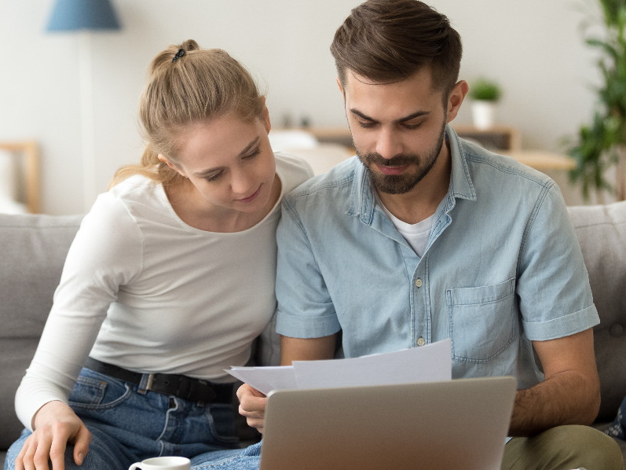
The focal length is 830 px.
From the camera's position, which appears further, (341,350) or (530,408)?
(341,350)

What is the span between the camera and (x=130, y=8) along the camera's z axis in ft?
14.6

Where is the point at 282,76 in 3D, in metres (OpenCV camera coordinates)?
(-0.17, -0.88, 4.62)

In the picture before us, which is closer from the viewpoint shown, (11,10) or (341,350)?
(341,350)

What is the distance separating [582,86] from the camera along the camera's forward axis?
484 cm

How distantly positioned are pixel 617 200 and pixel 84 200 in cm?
296

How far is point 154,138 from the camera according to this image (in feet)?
4.57

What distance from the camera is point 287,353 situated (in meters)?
1.50

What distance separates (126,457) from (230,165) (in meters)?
0.53

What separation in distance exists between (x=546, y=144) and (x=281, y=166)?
3.62 meters

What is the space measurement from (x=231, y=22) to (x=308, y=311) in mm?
3334

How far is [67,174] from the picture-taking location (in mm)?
4519

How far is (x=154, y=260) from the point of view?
4.67ft

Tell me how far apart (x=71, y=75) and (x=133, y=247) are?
332 centimetres

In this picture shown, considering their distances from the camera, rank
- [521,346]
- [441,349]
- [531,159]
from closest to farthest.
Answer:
[441,349], [521,346], [531,159]

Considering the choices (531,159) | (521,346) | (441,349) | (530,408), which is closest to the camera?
(441,349)

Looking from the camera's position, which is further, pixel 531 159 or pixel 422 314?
pixel 531 159

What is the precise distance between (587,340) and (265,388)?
0.60 metres

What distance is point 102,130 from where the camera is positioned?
14.9 feet

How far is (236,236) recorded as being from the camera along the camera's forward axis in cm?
146

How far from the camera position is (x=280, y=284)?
1.50 metres

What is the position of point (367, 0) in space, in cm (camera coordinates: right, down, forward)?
(9, -40, 141)

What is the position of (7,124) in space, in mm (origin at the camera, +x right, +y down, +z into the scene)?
(-1615, -584, 4438)
